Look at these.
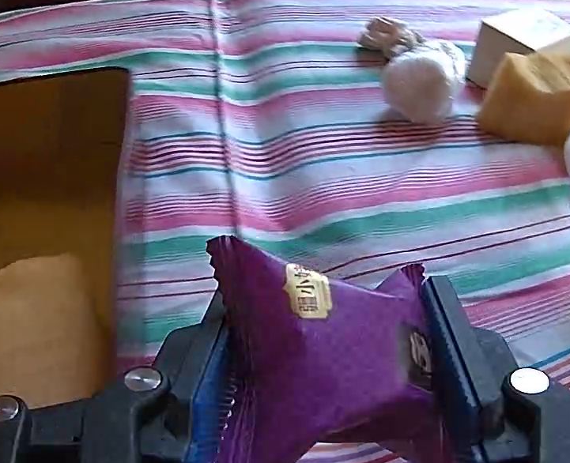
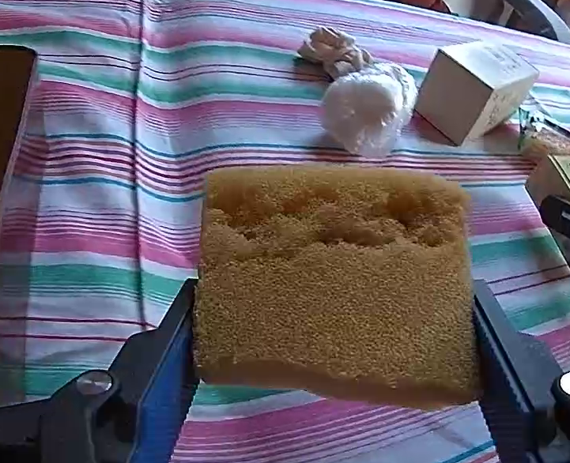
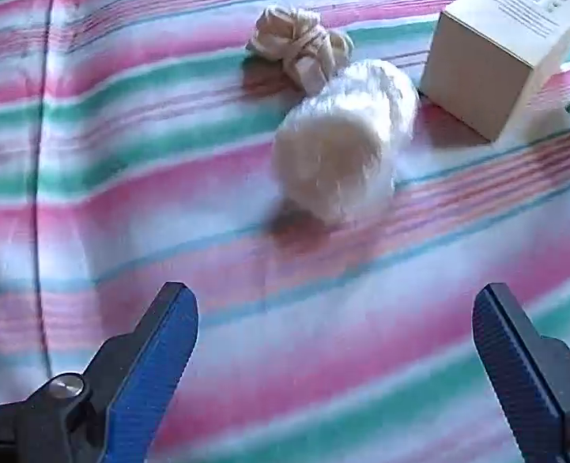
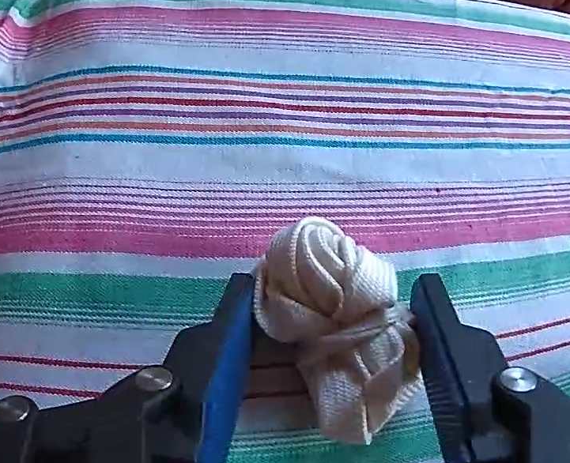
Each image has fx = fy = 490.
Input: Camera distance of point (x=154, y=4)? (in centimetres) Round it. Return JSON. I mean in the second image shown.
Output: {"estimate_cm": 35}
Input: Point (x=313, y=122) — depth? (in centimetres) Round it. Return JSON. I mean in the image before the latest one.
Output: {"estimate_cm": 17}
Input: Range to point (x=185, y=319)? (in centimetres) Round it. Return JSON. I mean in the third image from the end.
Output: {"estimate_cm": 10}
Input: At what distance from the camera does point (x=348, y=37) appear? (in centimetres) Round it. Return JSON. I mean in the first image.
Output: {"estimate_cm": 38}
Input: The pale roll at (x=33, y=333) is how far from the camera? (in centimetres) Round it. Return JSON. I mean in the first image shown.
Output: {"estimate_cm": 15}
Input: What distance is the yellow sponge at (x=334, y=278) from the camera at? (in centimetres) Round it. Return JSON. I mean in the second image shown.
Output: {"estimate_cm": 11}
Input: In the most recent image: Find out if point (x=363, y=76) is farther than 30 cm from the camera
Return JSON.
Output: {"estimate": false}
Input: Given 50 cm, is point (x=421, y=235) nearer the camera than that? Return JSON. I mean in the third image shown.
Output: {"estimate": true}
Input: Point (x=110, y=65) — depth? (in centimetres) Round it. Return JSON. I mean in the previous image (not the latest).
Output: {"estimate_cm": 24}
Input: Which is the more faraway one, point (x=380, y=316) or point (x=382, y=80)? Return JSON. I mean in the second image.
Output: {"estimate": "point (x=382, y=80)"}
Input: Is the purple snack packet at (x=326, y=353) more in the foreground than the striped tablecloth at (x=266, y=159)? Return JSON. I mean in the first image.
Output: {"estimate": true}
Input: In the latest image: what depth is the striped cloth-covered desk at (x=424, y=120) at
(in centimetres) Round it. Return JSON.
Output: {"estimate_cm": 17}
